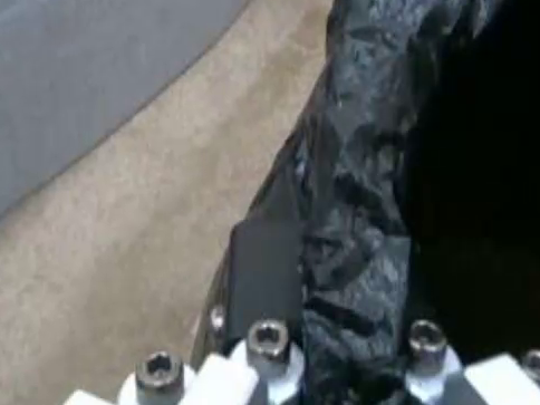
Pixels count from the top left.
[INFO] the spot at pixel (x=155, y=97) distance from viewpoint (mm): 701
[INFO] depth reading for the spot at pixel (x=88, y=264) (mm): 563
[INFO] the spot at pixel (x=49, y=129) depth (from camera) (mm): 576
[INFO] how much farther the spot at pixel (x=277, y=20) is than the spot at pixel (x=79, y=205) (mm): 223
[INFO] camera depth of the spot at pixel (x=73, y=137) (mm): 608
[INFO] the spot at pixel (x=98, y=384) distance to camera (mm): 496
